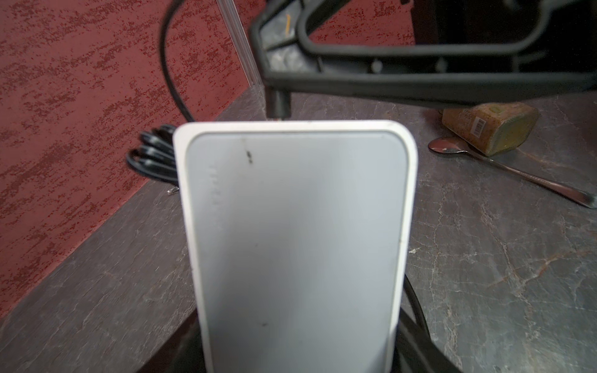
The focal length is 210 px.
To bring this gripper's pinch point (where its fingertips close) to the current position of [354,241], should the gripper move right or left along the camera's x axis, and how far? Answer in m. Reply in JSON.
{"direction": "right", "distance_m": 0.019}

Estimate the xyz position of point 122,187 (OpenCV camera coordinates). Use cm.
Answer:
(-37.2, 0.6, 45.0)

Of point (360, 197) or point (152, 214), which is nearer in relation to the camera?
point (360, 197)

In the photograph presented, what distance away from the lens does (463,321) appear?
175 mm

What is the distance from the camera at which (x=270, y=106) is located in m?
0.063

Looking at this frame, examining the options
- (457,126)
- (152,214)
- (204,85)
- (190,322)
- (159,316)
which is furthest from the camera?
(204,85)

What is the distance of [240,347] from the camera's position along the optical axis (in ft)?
0.243

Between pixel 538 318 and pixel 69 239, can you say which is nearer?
pixel 538 318

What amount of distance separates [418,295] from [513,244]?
0.339 ft

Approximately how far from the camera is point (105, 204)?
430 mm

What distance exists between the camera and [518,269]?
0.616 ft

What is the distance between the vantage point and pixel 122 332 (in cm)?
25.2

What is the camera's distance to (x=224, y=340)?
74mm

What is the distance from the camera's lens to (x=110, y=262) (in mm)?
333

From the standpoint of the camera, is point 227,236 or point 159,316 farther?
point 159,316

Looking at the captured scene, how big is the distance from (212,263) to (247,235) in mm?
15

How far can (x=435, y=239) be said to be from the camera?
224mm

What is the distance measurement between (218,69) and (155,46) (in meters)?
0.170

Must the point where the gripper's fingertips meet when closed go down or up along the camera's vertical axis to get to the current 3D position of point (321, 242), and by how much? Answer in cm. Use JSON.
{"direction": "up", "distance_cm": 3.4}

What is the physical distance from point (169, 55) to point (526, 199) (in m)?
0.670

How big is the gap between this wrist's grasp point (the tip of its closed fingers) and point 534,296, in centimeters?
21.6

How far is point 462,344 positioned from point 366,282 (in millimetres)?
171

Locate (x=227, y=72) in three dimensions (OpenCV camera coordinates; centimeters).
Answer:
(-20.7, -31.6, 63.1)

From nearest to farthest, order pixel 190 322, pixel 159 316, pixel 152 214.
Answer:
pixel 190 322 < pixel 159 316 < pixel 152 214

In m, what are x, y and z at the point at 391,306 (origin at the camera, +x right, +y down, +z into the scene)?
(0.032, 0.038, 0.071)

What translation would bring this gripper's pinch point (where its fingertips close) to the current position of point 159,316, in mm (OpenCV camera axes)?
(-164, 97, 158)

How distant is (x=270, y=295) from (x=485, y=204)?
27.3 centimetres
